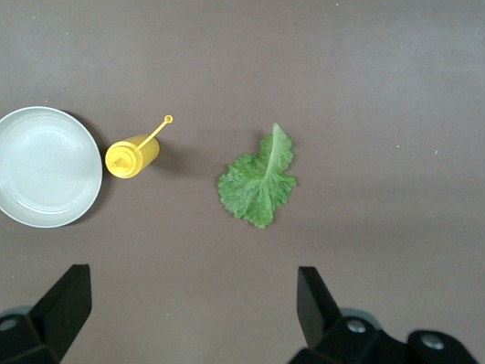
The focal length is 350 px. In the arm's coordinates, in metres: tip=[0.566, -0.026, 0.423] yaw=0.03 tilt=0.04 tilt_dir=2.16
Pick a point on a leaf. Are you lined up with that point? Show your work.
Leaf: at (259, 182)
Going straight down, the gripper lands at: (216, 160)
Offset right in the picture ≈ 0.070 m
Offset up in the picture ≈ -0.034 m
Picture right, in the arm's axes = (cos(yaw), sin(yaw)) = (cos(0.03), sin(0.03)) = (1.000, 0.030)
Picture up, in the arm's axes = (-sin(yaw), cos(yaw)) = (-0.030, 1.000)
Move = offset right × picture right + offset up × picture up = 0.070 × (1.000, 0.030) + (-0.034) × (-0.030, 1.000) = (0.071, -0.032) m
New position = tip + move = (0.566, -0.026) + (0.071, -0.032) = (0.637, -0.058) m
Length of the move = √(0.071² + (-0.032)²) = 0.078 m
Lined up (within 0.02 m)? 0.078 ≥ 0.02, so no
